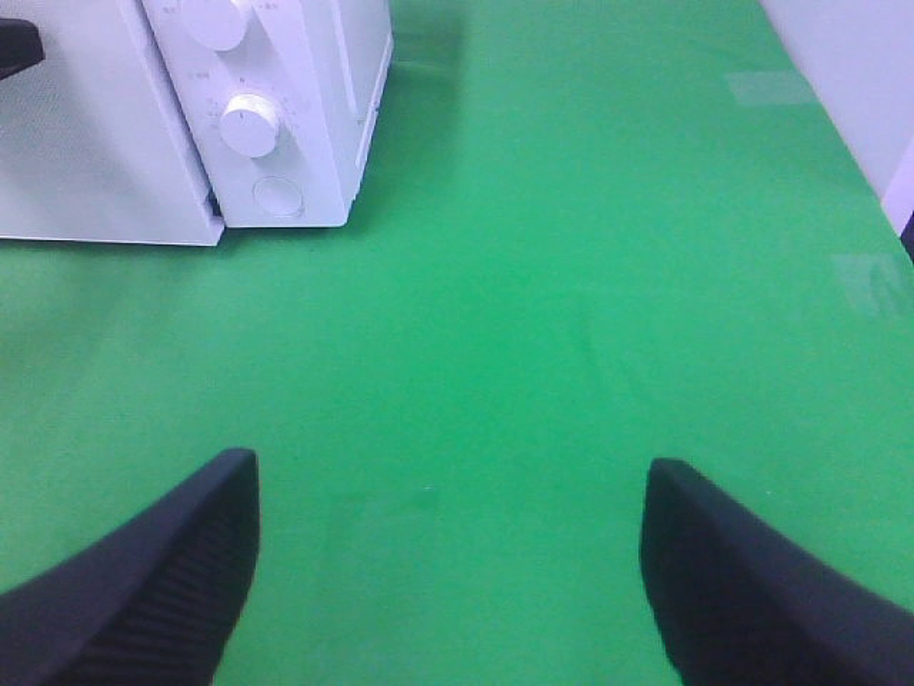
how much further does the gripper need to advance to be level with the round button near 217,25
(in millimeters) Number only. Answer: 337
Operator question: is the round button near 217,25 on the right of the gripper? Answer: no
